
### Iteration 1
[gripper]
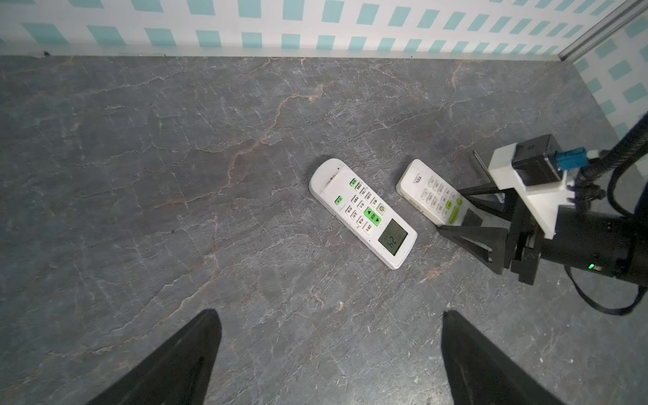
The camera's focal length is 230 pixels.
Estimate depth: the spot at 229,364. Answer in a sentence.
The spot at 229,364 sits about 21.5 centimetres away.

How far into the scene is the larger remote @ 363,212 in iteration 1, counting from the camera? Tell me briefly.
27.6 centimetres.


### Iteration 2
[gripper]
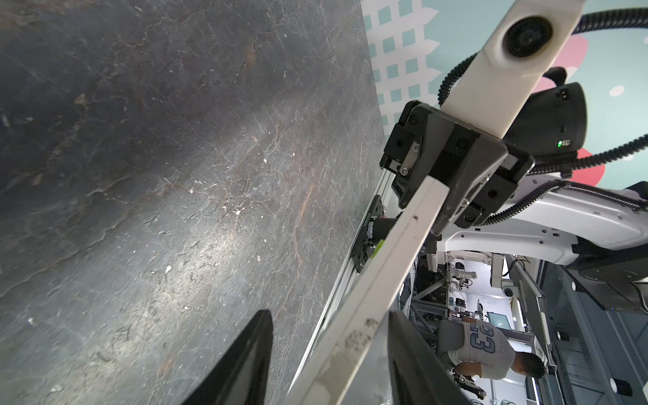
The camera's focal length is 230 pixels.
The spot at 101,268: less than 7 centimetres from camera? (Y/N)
N.

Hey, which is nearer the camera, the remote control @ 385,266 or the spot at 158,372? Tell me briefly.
the remote control @ 385,266

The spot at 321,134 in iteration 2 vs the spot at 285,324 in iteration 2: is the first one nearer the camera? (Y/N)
N.


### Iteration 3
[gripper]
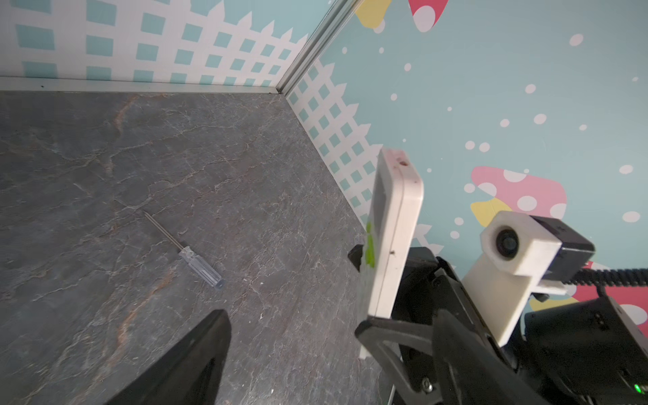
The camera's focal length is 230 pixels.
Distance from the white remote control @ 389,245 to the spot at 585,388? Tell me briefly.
Roughly 18.4 centimetres in a straight line.

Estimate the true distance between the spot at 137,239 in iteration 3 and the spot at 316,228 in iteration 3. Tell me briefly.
approx 32.4 centimetres


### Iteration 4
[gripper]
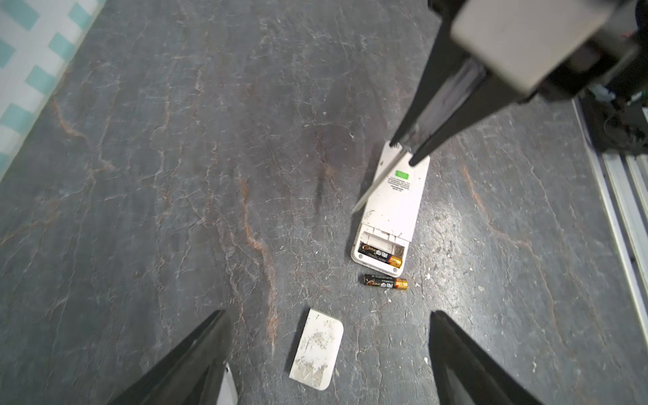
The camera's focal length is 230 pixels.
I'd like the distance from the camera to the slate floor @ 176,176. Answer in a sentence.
The depth is 26.6 centimetres.

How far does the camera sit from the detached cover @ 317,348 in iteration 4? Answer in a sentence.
I'd say 20.7 centimetres.

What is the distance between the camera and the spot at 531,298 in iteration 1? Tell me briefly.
Depth: 32.0 centimetres.


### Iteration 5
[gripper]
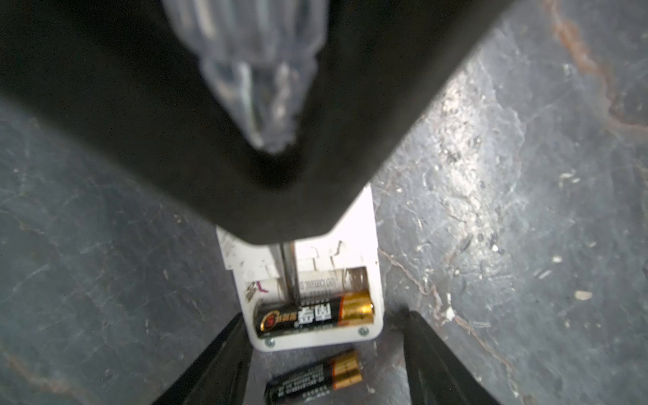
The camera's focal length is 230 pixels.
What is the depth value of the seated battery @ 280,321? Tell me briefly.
Roughly 8.9 centimetres from the viewpoint.

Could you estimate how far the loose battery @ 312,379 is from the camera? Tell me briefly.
9.5 centimetres, roughly.

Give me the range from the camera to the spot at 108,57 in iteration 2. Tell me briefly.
Close to 14.2 centimetres.

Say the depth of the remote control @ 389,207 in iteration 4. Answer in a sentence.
I'd say 24.5 centimetres.

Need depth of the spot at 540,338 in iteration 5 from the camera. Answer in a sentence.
That's 9.7 centimetres.

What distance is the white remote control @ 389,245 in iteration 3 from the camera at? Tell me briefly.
Close to 11.8 centimetres.

